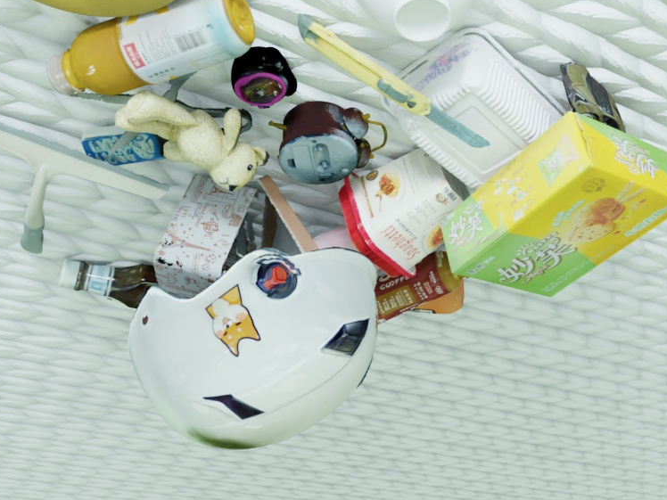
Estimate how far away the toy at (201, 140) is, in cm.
79.7
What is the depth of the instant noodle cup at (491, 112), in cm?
83.7
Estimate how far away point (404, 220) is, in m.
0.87
